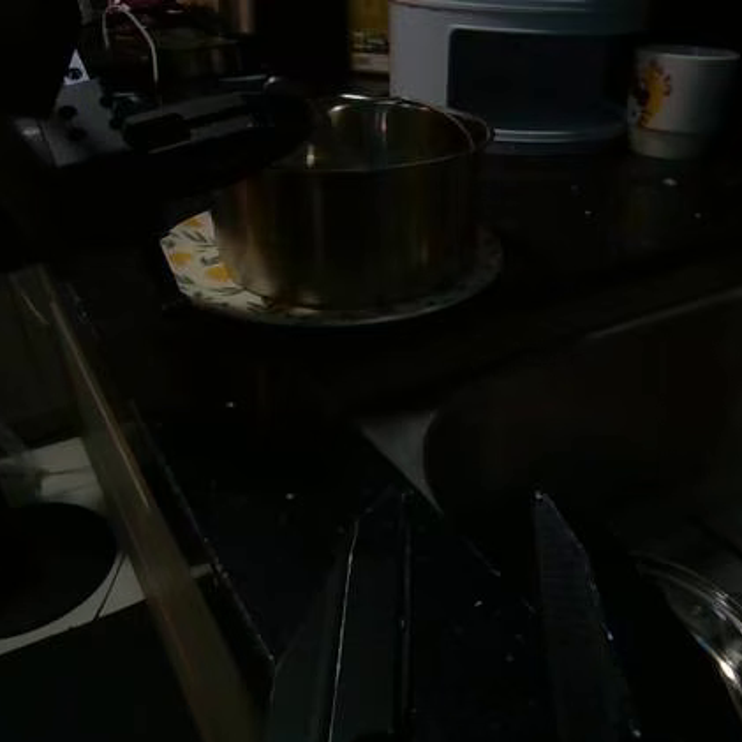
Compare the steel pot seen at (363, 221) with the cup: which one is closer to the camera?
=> the steel pot
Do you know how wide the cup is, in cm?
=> 8.0cm
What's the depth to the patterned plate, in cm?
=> 35.7cm
